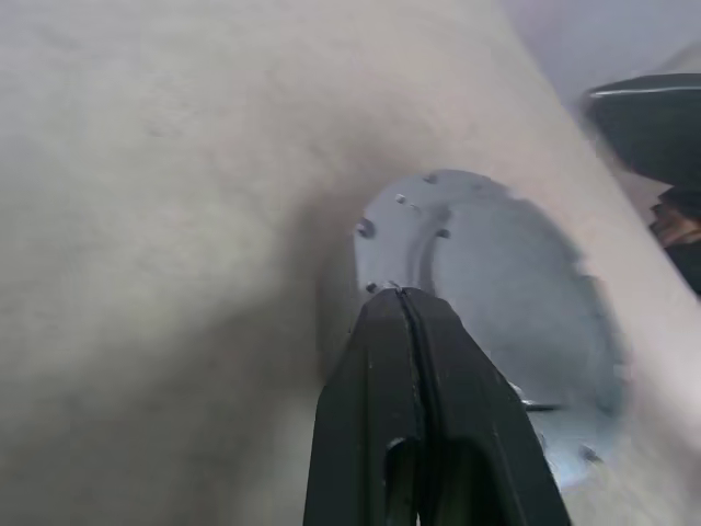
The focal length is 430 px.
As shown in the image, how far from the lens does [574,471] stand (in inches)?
4.15

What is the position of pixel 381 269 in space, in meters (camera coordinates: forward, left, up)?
(0.114, -0.008, -0.001)

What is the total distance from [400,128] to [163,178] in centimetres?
13.1

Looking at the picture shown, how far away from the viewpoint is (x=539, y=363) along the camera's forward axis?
115mm

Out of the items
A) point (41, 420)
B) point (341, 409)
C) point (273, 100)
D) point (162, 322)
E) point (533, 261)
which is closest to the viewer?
point (341, 409)

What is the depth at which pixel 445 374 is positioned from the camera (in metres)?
0.064

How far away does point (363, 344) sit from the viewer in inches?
2.83

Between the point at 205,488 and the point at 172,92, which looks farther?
the point at 172,92

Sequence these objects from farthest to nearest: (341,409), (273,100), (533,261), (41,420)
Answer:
(273,100) → (533,261) → (41,420) → (341,409)

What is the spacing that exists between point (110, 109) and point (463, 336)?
0.120 m

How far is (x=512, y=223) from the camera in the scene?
14.1 cm

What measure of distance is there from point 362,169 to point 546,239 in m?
0.078

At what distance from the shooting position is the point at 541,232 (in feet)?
0.481

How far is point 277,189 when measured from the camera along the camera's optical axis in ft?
0.490

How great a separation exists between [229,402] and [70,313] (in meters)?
0.041

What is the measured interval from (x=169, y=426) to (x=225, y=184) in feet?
0.244

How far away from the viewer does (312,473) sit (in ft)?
0.180

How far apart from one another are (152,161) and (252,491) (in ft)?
0.307

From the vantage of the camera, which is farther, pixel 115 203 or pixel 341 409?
pixel 115 203

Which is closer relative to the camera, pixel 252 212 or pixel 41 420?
pixel 41 420

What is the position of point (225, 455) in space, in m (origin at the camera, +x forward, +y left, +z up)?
(0.097, 0.028, -0.043)

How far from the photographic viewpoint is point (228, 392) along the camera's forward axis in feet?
0.344

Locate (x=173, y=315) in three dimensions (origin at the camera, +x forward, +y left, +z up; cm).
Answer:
(10.8, 4.4, -1.2)
